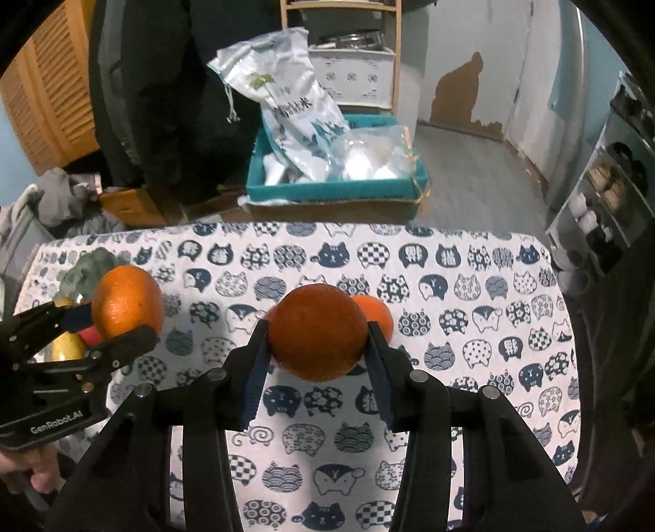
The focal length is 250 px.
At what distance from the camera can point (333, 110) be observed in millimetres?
513

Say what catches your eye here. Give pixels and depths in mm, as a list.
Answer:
- counter (470,327): 265 mm

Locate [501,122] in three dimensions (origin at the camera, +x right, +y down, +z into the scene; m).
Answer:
(1.235, -0.952, 1.144)

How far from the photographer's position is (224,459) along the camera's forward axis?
45mm

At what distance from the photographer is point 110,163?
500 millimetres

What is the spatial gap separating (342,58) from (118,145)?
61.9 centimetres

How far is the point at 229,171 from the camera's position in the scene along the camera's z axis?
82.0cm

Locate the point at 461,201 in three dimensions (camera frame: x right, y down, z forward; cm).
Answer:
(61.4, -26.8, 92.3)

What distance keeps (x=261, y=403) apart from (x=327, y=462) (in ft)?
0.31

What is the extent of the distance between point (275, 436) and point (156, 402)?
0.20 meters

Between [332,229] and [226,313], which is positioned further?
[332,229]

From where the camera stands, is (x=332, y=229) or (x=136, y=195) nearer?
(x=332, y=229)

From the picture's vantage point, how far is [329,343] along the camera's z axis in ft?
0.31

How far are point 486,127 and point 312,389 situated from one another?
5.972 ft

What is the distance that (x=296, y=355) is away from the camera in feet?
0.31

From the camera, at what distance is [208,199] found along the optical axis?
80.4 cm

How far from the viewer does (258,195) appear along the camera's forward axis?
455 millimetres

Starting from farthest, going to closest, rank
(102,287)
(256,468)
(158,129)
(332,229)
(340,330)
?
(158,129)
(332,229)
(256,468)
(102,287)
(340,330)
